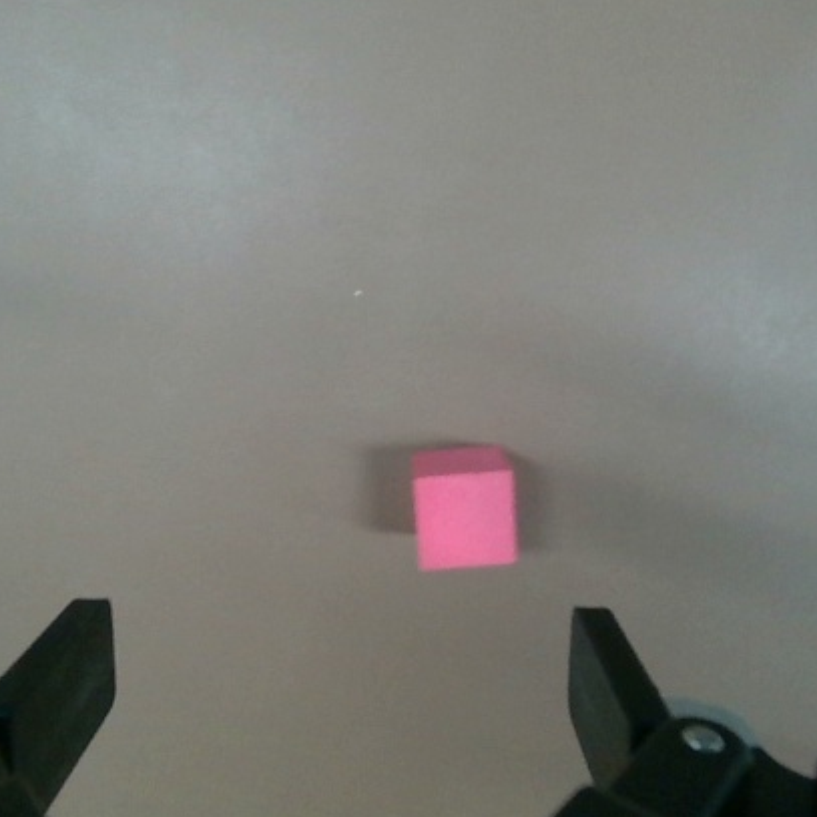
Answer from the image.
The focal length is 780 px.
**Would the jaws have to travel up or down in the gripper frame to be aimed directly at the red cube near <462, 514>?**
Move the gripper down.

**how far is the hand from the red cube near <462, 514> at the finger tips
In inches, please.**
My estimate: 12.4 in.

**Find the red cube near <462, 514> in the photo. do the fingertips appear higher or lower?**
The fingertips are lower in the photo.

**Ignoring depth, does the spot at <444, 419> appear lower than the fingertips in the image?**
No.

